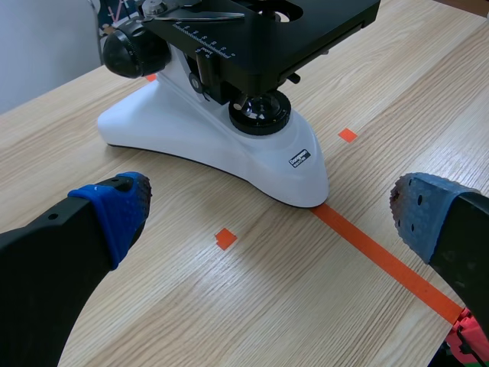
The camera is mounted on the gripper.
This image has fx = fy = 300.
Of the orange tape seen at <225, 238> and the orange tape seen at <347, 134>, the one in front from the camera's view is the orange tape seen at <225, 238>.
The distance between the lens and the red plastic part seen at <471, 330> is 23.5 centimetres.
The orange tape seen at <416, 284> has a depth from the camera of 28.6 centimetres.
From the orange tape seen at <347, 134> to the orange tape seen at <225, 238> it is 21.4 centimetres.
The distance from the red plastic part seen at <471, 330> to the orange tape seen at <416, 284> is 5.7 centimetres.
